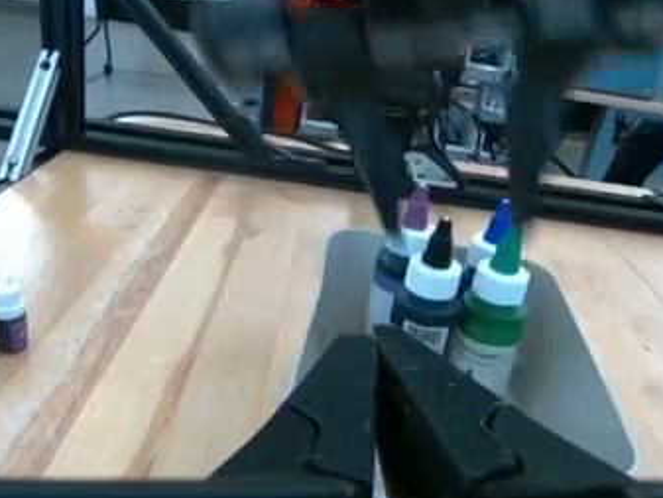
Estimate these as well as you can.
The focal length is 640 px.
- ok so point (44,388) and point (449,406), which one is further away from the camera in this shot
A) point (44,388)
B) point (449,406)
- A
